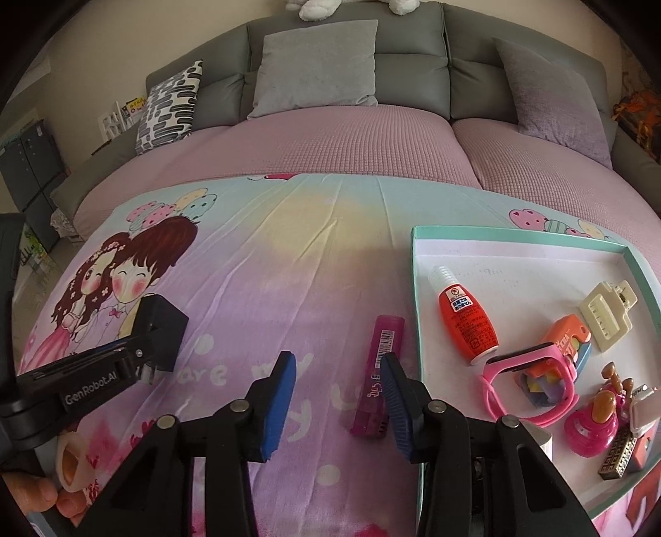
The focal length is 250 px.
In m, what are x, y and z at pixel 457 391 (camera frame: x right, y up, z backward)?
(0.074, -0.060, -0.134)

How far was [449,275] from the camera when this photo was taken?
16.6 cm

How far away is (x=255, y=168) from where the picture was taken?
393mm

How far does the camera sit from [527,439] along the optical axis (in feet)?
0.162

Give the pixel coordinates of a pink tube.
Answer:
[377,372]

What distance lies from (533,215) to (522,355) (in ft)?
0.710

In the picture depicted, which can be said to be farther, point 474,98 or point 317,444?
point 474,98

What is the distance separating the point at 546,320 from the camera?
0.147 meters

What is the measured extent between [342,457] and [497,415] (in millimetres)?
91

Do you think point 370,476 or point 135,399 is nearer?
point 370,476

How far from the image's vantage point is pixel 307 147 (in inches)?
15.53

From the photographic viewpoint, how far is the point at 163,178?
1.549ft

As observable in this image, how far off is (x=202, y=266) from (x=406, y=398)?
22.7 centimetres

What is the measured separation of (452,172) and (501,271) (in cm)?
23.2

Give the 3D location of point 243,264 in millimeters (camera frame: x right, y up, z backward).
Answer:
(-84, 25, -223)

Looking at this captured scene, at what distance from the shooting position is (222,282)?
0.698 ft

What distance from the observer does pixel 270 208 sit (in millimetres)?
272

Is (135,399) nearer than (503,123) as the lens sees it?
Yes

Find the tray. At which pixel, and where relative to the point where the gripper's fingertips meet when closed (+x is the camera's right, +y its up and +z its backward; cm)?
(516, 239), offset (15.5, 8.2, -4.7)
